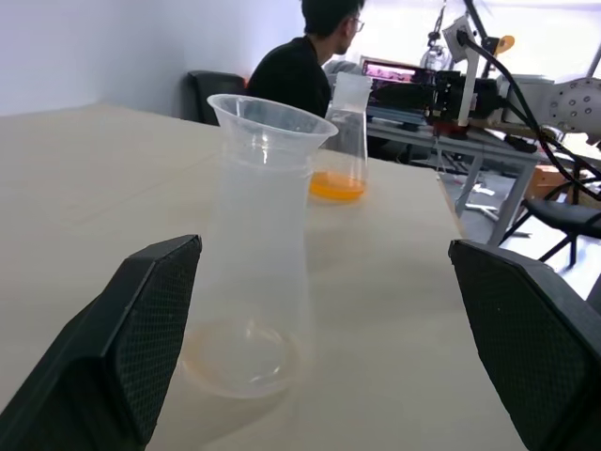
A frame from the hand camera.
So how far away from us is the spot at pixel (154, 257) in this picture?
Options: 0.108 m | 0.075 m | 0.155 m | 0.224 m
0.075 m
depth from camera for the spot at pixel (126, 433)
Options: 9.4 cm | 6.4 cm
6.4 cm
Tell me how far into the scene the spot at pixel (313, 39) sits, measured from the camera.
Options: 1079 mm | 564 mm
1079 mm
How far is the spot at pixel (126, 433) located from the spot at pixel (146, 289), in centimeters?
2.5 cm
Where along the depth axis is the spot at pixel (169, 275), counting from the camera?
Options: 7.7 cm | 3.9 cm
7.7 cm
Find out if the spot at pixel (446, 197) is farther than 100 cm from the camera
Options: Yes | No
No
